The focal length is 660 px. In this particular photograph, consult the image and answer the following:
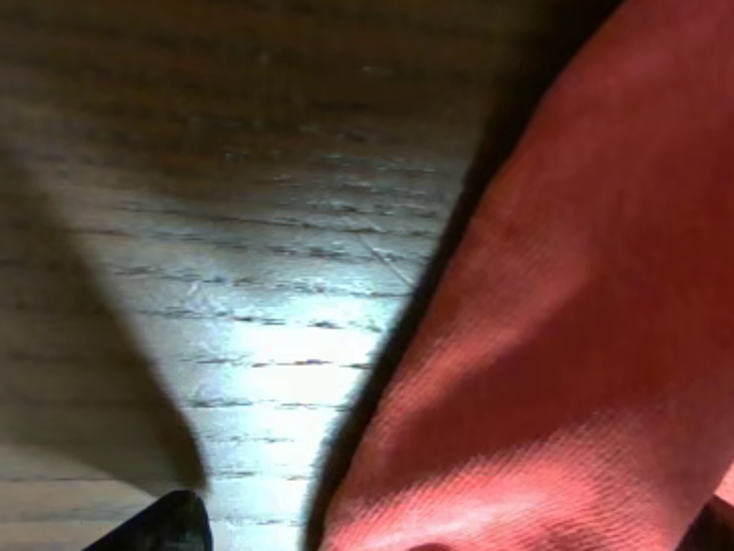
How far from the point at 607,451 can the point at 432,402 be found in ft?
0.08

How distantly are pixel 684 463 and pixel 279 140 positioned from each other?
62 mm

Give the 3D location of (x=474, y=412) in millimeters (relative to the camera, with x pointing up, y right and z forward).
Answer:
(-18, 14, 85)

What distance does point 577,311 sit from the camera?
8.0cm

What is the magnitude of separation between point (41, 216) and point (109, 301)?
0.042 feet

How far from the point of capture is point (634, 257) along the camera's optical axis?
0.08 metres

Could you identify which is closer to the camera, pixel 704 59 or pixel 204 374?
pixel 704 59

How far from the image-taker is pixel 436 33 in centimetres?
7.4

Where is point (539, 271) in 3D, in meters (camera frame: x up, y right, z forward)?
(0.001, 0.021, 0.080)

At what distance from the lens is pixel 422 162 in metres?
0.08

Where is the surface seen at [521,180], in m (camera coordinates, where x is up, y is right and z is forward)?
(0.011, 0.018, 0.076)

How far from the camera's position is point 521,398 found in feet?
0.27

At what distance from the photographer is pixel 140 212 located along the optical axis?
8.0 centimetres

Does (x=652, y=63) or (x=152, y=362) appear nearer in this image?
(x=652, y=63)

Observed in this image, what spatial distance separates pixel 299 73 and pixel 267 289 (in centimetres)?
2.8

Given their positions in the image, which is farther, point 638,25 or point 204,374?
point 204,374

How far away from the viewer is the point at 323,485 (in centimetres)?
10.7

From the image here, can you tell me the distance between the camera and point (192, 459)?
10.0cm

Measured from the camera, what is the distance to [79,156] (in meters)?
0.08

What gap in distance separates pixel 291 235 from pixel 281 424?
0.03 meters

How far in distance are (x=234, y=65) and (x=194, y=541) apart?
0.221 ft
